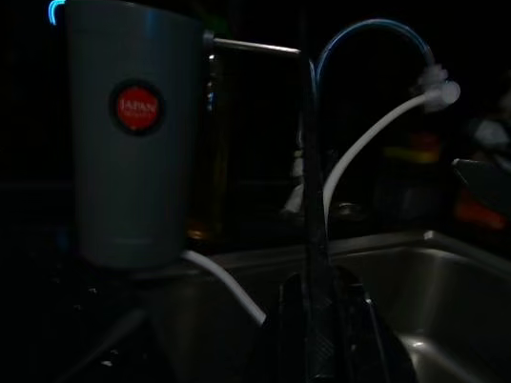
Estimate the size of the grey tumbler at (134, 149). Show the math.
Actual size ≈ 24.1 cm
Opposite edges: (134, 4), (134, 269)
Size in pixels = 269 - 4 = 265 px
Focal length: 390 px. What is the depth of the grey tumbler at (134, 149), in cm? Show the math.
Distance = focal length × actual size / size in pixels = 390 × 24.1 / 265 = 35.5 cm
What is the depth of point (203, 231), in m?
0.49
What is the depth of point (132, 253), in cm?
37.8
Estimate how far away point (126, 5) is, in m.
0.32
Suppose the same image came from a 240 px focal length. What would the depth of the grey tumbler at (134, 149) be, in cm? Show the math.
Distance = focal length × actual size / size in pixels = 240 × 24.1 / 265 = 21.8 cm
